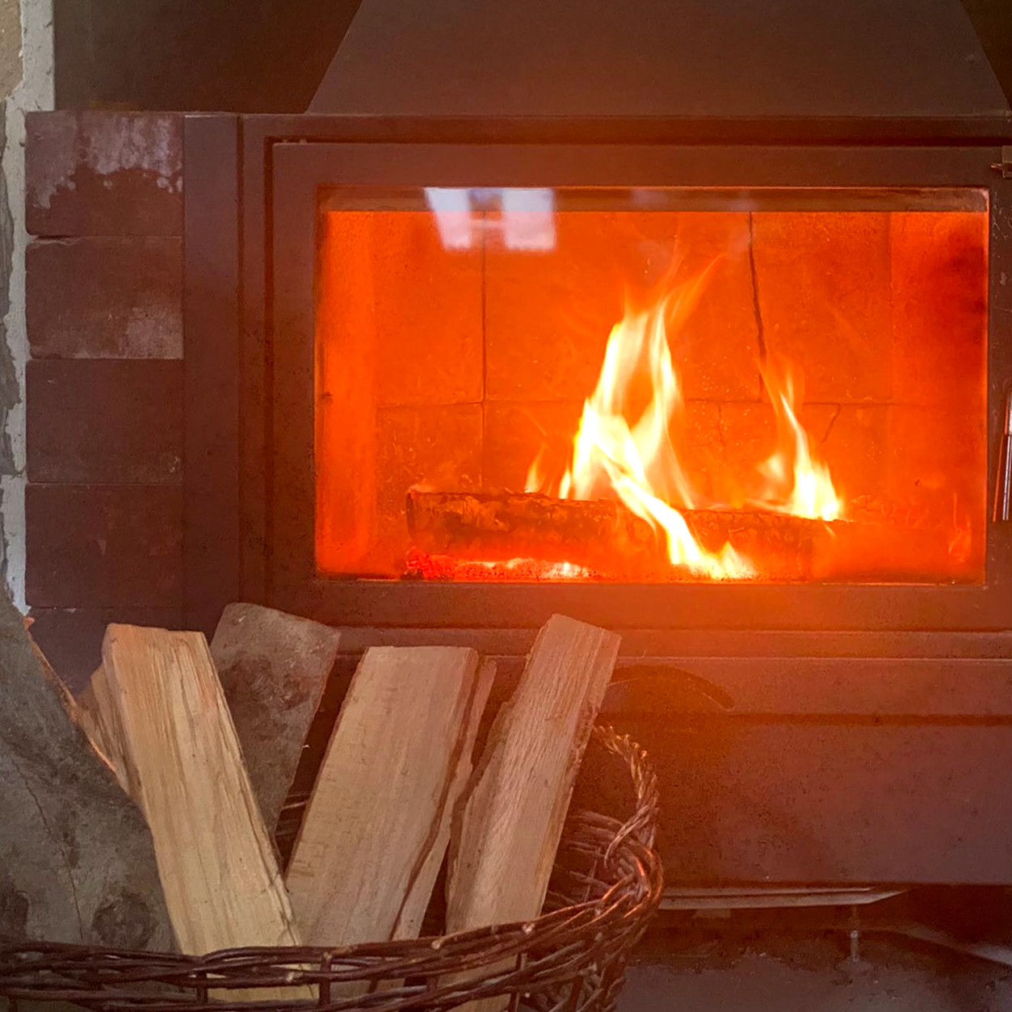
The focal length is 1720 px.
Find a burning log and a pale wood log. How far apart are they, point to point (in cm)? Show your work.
Burning log: pixel (648, 549), depth ~ 118.2 cm
Pale wood log: pixel (388, 795), depth ~ 100.1 cm
Offset across the image ~ 19.8 cm
Depth offset = 118.2 - 100.1 = 18.1 cm
Distance = sqrt(offset across the image**2 + depth offset**2) = sqrt(19.8**2 + 18.1**2) = 26.8 cm
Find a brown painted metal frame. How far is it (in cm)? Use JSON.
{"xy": [702, 648], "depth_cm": 111.9}
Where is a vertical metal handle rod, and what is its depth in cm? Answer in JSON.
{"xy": [1006, 459], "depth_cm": 111.4}
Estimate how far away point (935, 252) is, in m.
1.239
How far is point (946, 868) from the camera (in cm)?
113.6
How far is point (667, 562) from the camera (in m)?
1.183
